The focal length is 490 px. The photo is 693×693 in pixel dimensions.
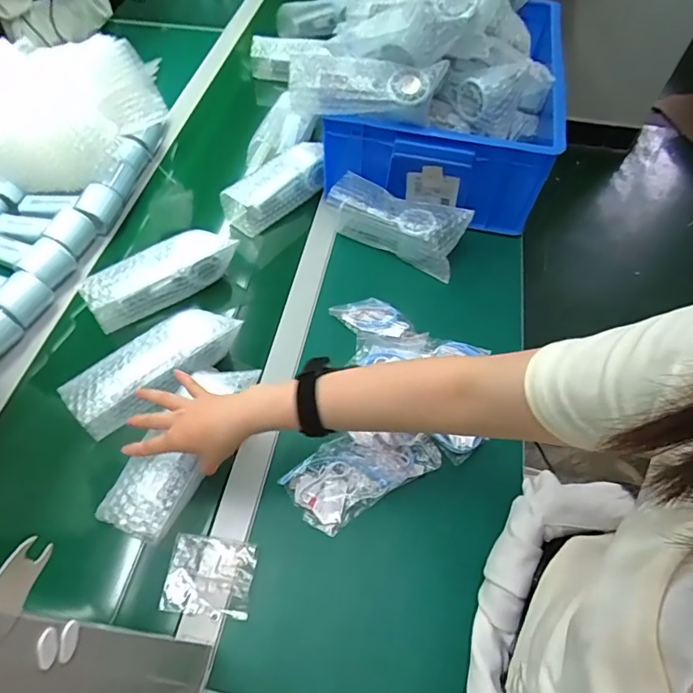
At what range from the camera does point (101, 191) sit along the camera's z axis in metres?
0.746

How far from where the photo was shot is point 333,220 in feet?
2.484

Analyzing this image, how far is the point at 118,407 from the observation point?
1.814 ft

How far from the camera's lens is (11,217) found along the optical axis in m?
0.733

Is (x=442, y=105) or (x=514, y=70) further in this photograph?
(x=442, y=105)

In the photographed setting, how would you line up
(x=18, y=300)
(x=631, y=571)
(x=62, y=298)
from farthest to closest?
(x=62, y=298), (x=18, y=300), (x=631, y=571)

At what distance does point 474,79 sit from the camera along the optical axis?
669mm

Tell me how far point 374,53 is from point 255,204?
0.271 m

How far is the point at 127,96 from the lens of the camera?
76.8 cm

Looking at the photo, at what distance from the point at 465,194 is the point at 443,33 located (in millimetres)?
219

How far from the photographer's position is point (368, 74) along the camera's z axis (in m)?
0.629

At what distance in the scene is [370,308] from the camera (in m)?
0.688

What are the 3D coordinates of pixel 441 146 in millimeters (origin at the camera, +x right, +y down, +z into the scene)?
(130, -276, 669)

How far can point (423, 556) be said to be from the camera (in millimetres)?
548

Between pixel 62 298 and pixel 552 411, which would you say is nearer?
pixel 552 411

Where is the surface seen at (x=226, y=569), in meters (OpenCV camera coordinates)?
(-0.126, 0.234, 0.510)

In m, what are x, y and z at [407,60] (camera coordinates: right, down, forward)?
(0.079, -0.371, 0.629)

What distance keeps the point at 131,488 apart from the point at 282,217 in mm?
486

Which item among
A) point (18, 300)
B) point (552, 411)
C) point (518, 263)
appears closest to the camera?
point (552, 411)

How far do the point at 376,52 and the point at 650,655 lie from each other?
2.213 feet

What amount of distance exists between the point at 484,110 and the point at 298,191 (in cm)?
30.8

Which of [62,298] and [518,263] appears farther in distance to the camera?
[518,263]

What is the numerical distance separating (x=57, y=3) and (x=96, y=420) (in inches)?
36.67
